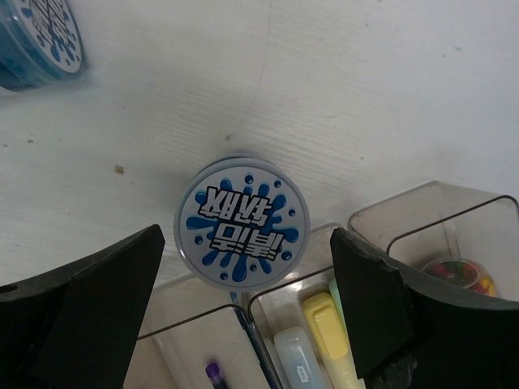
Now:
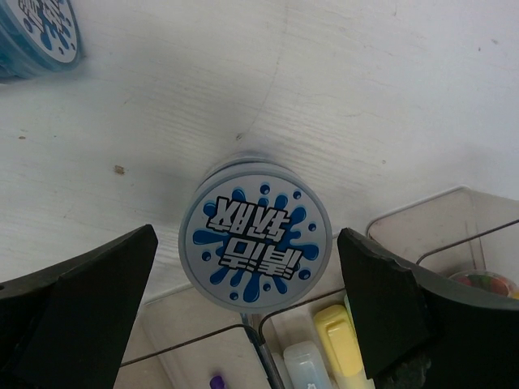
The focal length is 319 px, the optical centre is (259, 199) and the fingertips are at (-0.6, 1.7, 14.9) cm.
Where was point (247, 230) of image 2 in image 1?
[234, 216]
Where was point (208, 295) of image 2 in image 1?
[201, 275]
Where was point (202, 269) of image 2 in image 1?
[195, 252]
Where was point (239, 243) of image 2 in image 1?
[227, 228]
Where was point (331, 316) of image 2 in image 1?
[317, 303]
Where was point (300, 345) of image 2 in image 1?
[289, 331]
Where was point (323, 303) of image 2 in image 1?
[310, 291]
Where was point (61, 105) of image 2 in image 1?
[66, 111]
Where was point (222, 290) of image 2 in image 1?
[213, 271]
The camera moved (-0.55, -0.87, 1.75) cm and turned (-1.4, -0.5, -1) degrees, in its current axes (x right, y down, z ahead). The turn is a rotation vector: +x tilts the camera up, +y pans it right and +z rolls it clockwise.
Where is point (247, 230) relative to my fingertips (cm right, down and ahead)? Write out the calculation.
Match in image 1: (234, 216)
Lens distortion: small
Without the rotation = (234, 216) rotated by (1.4, 0.5, 1) degrees = (237, 208)
Shift in y = 208 − 230 = -22 px
Pixels from centre = 208 − 199 = 9 px
Depth = (focal length × move down − pixels from centre × move ahead) / shift = (319 × (-0.87) − 9 × 1.75) / (-22) = (-277.53 − 15.75) / (-22) = -293.28 / (-22) = 13.3 cm
Right of the camera = (x − centre x) × depth / focal length = (247 − 259) × 13.3 / 319 = -0.5 cm
Down from the camera = (y − centre y) × depth / focal length = (230 − 199) × 13.3 / 319 = 1.3 cm
From the fingertips = (right, down, depth) − fingertips = (-0.5, 1.3, 13.3) − (-0.6, 1.7, 14.9) = (0.1, -0.4, -1.6) cm
Between the fingers? maybe
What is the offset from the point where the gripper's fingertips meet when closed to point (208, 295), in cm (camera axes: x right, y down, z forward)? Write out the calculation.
Match in image 1: (201, 275)
Lens distortion: small
Without the rotation = (201, 275) rotated by (1.4, 0.5, 1) degrees = (203, 266)
Shift in y = 266 − 295 = -29 px
Pixels from centre = 266 − 199 = 67 px
Depth = (focal length × move down − pixels from centre × move ahead) / shift = (319 × (-0.87) − 67 × 1.75) / (-29) = (-277.53 − 117.25) / (-29) = -394.78 / (-29) = 13.6 cm
Right of the camera = (x − centre x) × depth / focal length = (208 − 259) × 13.6 / 319 = -2.2 cm
Down from the camera = (y − centre y) × depth / focal length = (295 − 199) × 13.6 / 319 = 4.1 cm
From the fingertips = (right, down, depth) − fingertips = (-2.2, 4.1, 13.6) − (-0.6, 1.7, 14.9) = (-1.6, 2.4, -1.3) cm
Between the fingers? maybe
